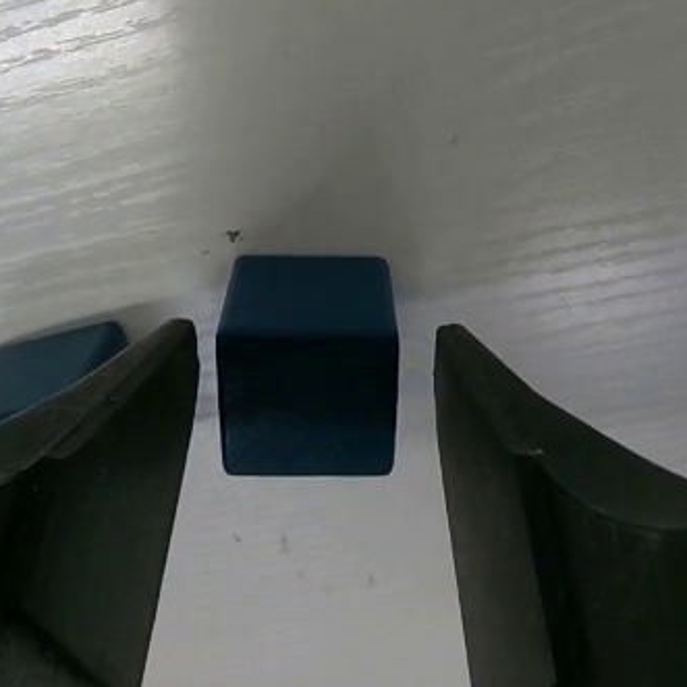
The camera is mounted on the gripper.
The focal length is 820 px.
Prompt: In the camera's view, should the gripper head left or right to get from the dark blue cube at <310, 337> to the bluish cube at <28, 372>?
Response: left

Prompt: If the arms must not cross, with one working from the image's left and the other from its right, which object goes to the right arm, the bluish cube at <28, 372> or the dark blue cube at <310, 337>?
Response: the dark blue cube

